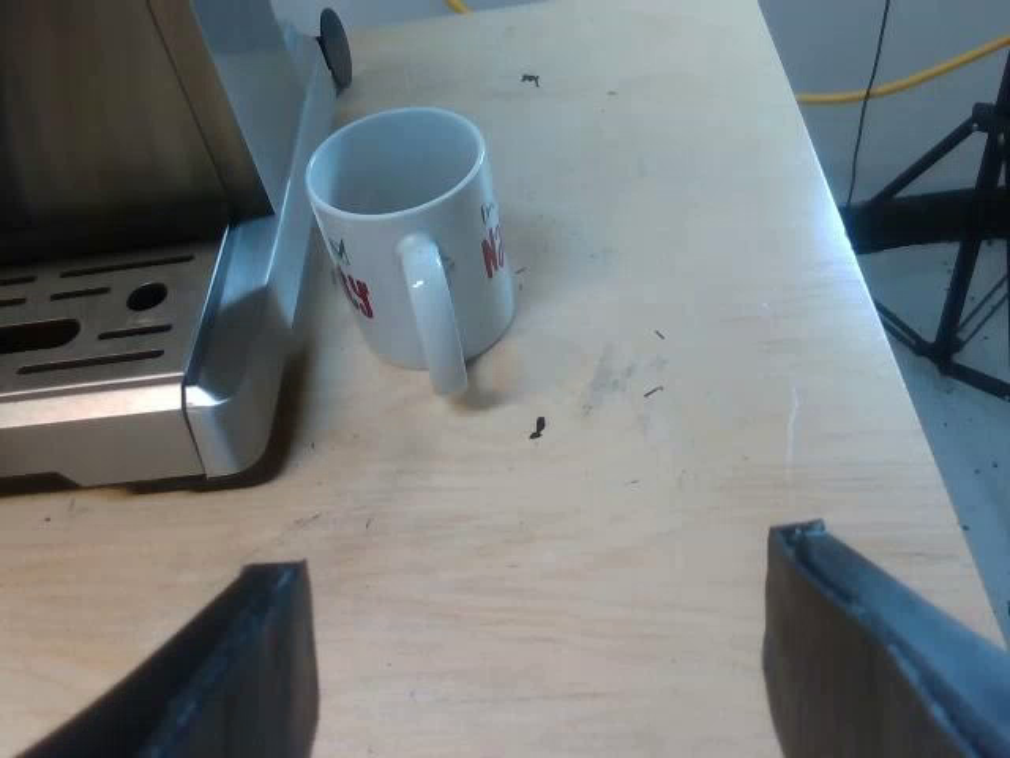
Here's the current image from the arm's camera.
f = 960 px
With the gripper opened to 50 mm, will the white mug at (401, 196) fit between the fingers?

no

How far do you reckon the white mug at (401, 196) is from the espresso machine at (163, 122), in millimetres?

My estimate is 112 mm.

